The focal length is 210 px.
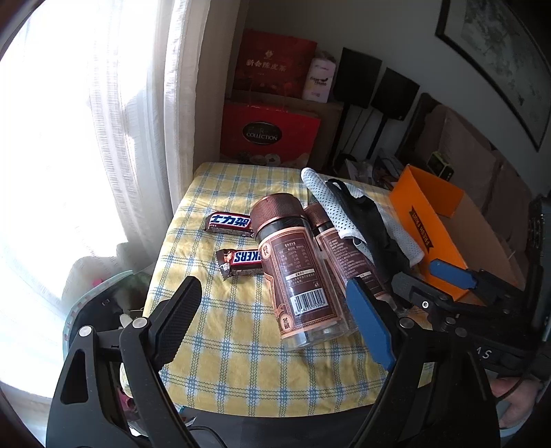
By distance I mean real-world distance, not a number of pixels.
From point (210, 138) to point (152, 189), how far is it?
7.84 inches

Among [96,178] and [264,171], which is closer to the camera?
[96,178]

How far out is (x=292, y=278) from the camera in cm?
18.2

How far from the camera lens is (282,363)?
17.7 centimetres

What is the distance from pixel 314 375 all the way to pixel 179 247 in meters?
0.222

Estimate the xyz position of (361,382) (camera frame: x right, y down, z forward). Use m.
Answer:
(0.094, 0.172, 0.165)

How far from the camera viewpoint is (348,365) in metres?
0.182

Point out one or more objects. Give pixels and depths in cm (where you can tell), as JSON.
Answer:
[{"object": "bright curtained window", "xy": [103, 138]}, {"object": "yellow checked cloth", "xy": [240, 327], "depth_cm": 20.0}]

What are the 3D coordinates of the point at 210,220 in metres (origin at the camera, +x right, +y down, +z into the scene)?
(-0.086, -0.002, 0.281)

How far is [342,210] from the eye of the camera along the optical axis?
228mm

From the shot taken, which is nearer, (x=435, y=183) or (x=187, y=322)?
(x=187, y=322)

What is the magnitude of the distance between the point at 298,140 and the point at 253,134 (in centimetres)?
13.6

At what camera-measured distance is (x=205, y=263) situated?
247mm

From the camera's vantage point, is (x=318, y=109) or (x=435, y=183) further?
(x=318, y=109)

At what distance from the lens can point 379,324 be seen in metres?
0.071

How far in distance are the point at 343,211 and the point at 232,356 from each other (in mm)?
192

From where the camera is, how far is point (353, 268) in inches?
8.12

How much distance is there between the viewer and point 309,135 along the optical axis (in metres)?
0.597
